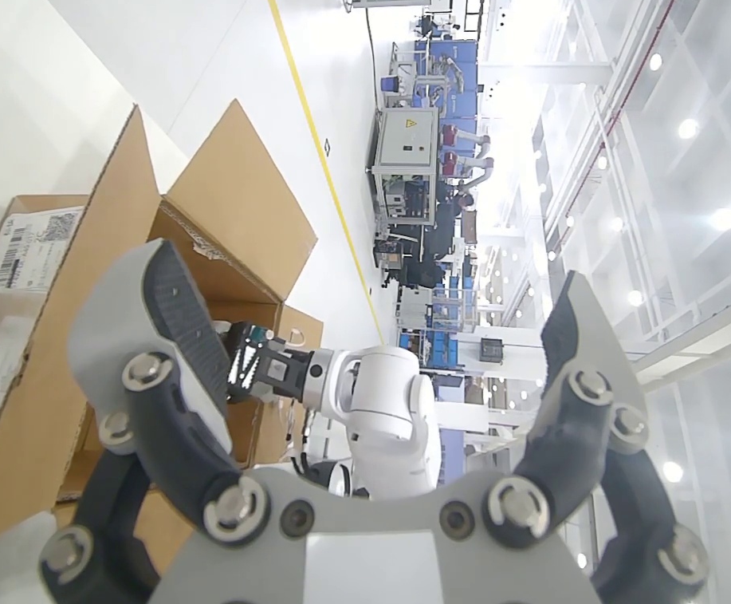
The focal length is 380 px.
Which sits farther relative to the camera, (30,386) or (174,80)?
(174,80)

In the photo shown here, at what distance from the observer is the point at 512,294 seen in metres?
6.798

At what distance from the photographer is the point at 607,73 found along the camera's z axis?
17.227ft

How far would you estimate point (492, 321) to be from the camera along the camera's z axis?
710.4 cm

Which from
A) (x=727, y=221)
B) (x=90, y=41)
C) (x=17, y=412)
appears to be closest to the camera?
(x=17, y=412)

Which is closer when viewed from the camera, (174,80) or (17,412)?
(17,412)

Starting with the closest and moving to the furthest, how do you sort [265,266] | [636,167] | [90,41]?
[265,266]
[90,41]
[636,167]

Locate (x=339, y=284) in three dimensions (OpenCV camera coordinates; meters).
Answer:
(-0.250, -0.177, 3.790)

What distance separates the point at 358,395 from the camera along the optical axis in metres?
0.460

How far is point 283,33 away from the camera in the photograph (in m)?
2.127

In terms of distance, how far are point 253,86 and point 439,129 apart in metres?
3.762

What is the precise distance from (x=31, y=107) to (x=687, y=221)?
217.33 inches

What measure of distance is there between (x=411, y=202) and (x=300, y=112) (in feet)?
9.872

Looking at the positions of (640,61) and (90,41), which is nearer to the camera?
(90,41)

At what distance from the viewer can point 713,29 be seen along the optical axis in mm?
3307

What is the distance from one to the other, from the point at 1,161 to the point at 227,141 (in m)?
0.206

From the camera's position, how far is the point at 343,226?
373.9 centimetres

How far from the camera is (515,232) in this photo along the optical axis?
654.9 centimetres

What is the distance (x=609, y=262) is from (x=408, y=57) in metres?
4.534

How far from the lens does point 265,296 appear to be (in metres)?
0.558

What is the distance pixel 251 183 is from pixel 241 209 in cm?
3.1

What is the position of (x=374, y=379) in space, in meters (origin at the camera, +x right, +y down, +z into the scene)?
(0.010, 0.089, 0.457)

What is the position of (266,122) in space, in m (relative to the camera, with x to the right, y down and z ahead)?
(-0.571, -1.024, 2.103)
